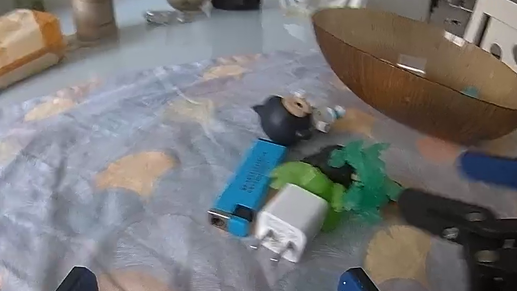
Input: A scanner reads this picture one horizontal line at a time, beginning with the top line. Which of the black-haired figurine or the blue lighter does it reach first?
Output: The black-haired figurine
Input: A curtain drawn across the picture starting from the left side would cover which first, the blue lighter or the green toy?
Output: The blue lighter
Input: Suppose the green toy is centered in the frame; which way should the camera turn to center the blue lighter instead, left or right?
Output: Left
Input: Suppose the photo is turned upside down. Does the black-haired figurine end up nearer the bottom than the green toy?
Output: Yes
